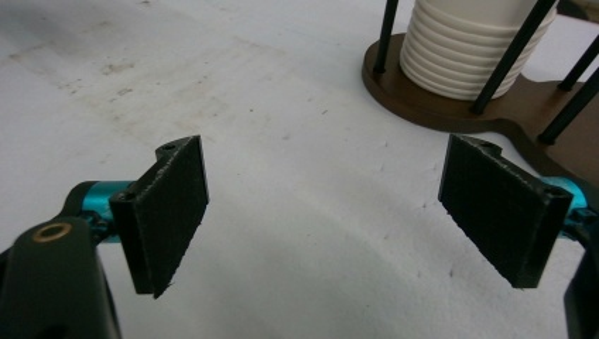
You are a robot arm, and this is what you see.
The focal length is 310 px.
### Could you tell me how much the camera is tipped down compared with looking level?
49 degrees

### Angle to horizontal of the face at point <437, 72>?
87 degrees

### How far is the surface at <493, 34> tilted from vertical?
2 degrees

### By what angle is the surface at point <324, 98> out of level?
0 degrees

